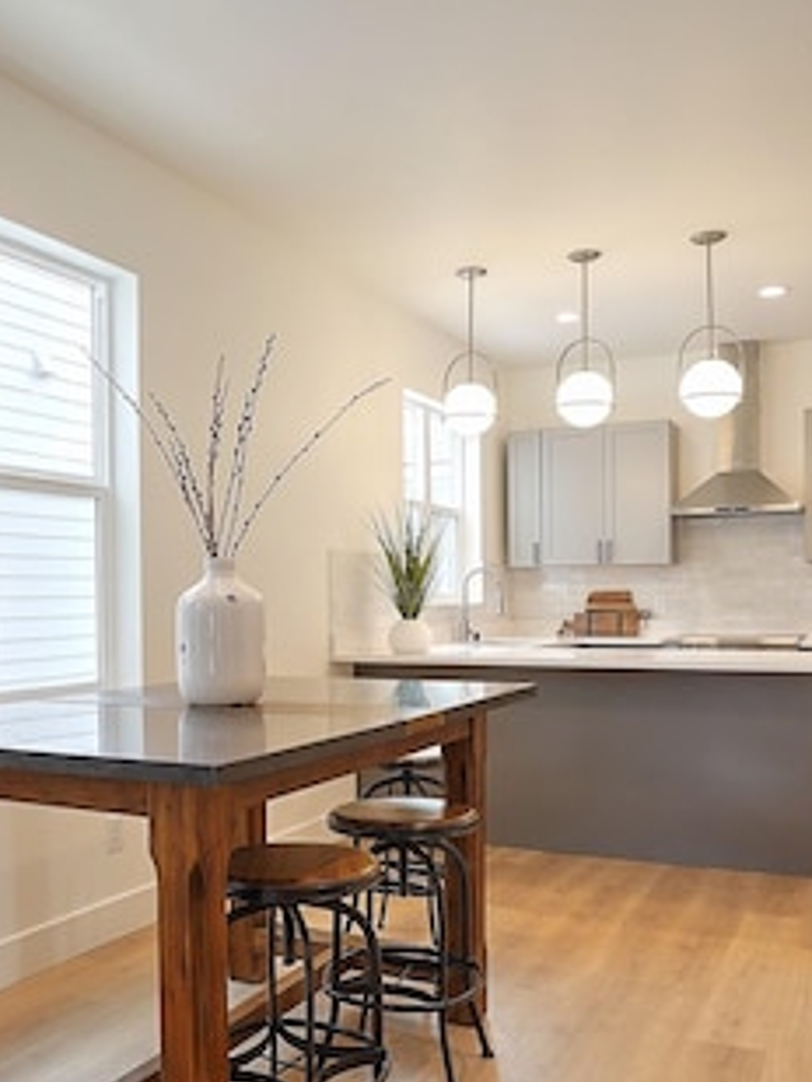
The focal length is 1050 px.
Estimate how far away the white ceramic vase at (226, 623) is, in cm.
239.8
